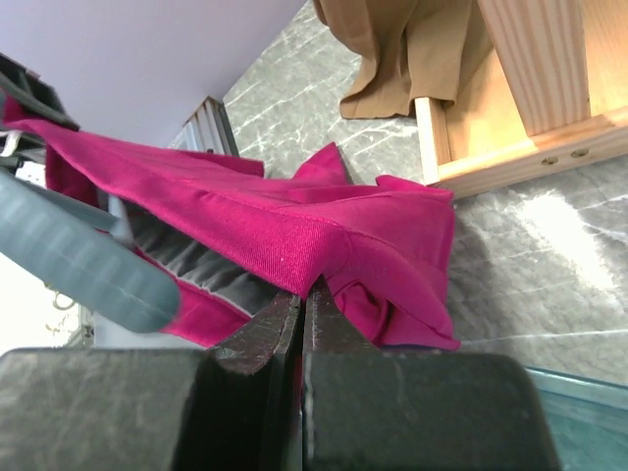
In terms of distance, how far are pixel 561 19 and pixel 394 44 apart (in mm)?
261

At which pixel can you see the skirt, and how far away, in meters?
(246, 216), 0.153 meters

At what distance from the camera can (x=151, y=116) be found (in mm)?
807

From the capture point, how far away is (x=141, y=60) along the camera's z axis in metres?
0.708

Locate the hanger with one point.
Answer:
(78, 260)

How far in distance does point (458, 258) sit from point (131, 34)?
2.173ft

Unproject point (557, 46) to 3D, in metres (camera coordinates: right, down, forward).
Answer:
(0.147, -0.117, 0.238)

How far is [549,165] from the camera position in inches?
13.46

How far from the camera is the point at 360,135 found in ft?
1.716

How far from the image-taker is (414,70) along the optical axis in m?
0.426

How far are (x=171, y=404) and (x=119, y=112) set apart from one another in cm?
88.3

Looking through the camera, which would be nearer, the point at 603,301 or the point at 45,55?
the point at 603,301

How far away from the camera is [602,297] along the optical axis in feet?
1.014

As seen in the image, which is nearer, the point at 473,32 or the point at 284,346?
the point at 284,346

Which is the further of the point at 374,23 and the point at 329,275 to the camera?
the point at 374,23

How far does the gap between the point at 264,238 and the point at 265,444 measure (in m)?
0.087

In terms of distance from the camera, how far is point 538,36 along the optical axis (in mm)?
231

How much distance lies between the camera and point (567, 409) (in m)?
0.303

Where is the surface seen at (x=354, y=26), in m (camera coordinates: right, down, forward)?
(0.037, -0.230, 0.427)
